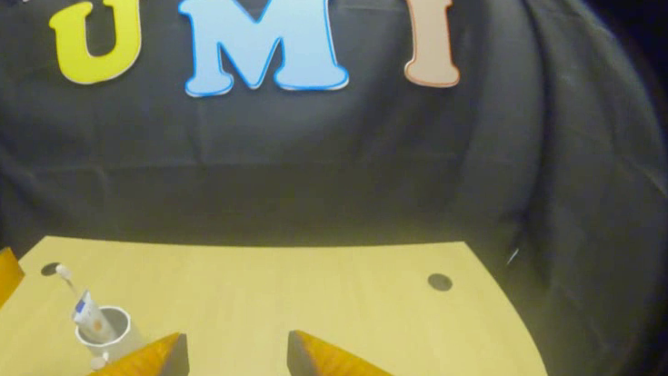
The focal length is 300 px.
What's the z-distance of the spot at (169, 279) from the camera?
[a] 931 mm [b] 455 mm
b
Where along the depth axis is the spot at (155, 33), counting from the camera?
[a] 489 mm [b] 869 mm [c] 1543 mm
a
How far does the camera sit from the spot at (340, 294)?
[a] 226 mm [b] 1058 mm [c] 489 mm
c
